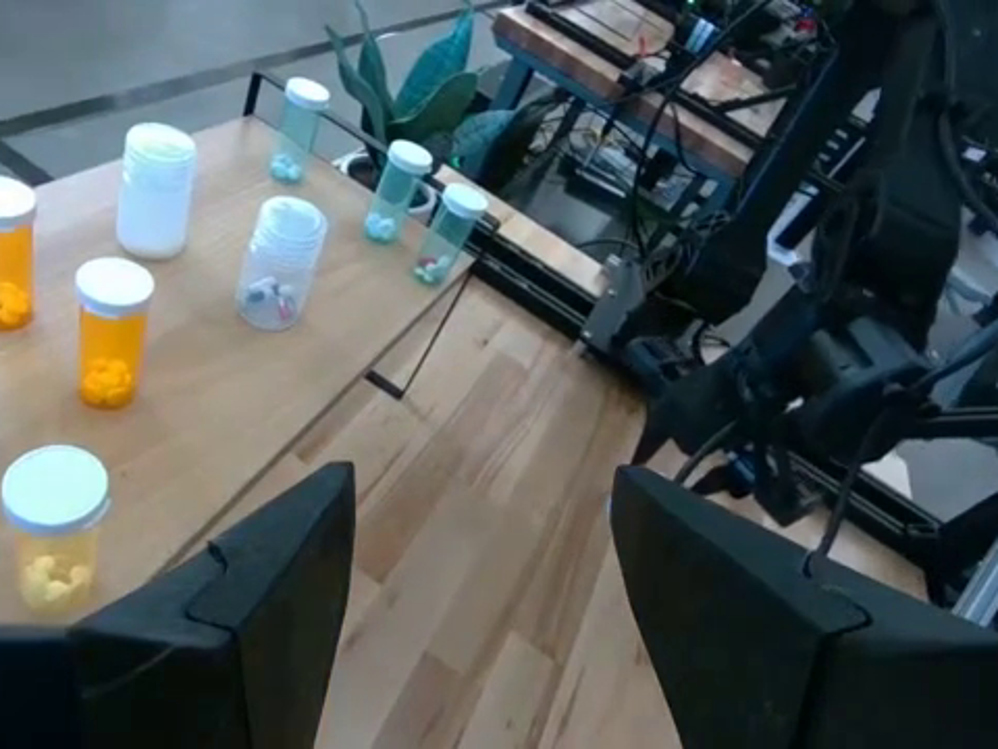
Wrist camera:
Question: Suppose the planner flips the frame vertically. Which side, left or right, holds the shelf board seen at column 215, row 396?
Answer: left

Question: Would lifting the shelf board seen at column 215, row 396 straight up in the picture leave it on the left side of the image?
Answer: yes

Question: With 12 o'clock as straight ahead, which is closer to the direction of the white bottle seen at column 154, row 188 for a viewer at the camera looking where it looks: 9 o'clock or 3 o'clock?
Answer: 9 o'clock

